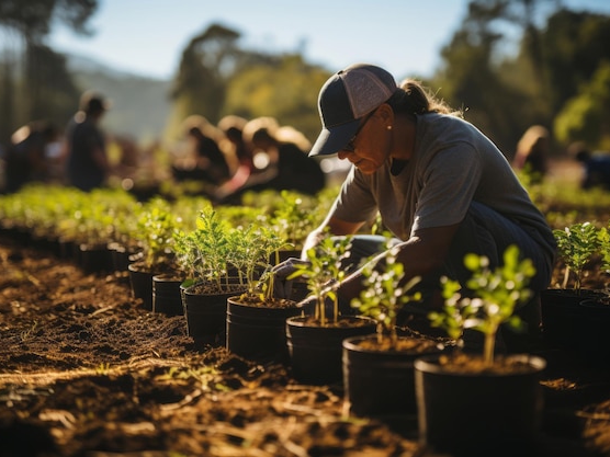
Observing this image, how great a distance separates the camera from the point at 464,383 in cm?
249

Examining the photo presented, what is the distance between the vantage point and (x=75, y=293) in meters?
6.77

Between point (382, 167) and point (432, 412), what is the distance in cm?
189

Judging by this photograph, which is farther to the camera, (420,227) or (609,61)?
(609,61)

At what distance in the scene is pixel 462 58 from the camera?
50342mm

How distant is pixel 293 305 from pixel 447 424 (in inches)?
57.5

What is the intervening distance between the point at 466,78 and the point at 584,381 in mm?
48116

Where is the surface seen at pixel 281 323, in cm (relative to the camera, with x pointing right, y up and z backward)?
(-12, -47, -375)

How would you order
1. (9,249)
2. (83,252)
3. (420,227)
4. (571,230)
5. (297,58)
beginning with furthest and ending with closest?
(297,58)
(9,249)
(83,252)
(571,230)
(420,227)

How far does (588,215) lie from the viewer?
12591 mm

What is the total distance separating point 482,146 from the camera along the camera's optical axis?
151 inches

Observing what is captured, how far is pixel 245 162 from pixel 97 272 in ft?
17.3

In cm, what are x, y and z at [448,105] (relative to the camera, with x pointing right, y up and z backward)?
(82, 70, -439)

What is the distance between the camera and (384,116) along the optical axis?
378 centimetres

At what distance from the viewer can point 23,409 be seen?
3.04 meters

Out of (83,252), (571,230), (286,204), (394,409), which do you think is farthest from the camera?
(83,252)

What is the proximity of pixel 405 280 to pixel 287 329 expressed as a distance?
595 millimetres

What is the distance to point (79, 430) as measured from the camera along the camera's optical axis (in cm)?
276

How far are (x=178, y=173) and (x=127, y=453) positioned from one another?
14101 millimetres

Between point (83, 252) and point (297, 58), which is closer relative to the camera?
point (83, 252)

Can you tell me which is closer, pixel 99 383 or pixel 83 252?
pixel 99 383

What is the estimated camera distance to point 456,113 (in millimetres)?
4206

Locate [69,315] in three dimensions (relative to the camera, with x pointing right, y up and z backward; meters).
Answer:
(-1.71, -0.63, -5.57)
